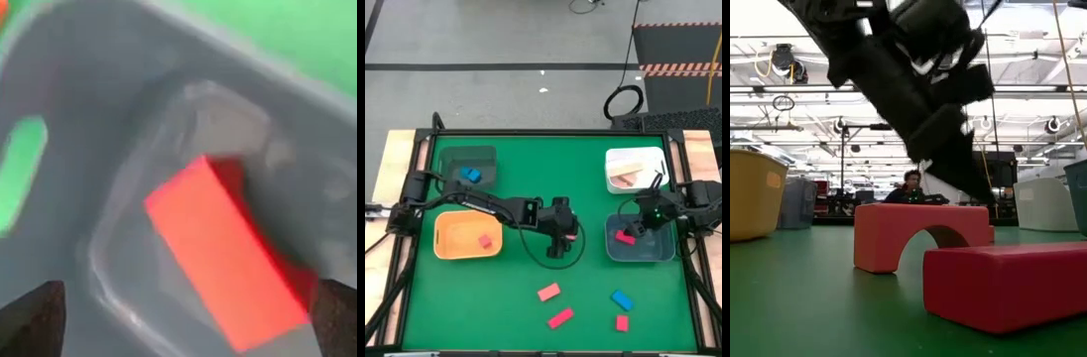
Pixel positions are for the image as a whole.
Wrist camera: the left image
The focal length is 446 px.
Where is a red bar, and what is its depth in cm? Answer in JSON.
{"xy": [231, 254], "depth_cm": 14.4}
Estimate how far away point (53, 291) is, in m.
0.097
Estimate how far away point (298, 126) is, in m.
0.158
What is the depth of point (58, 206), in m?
0.179
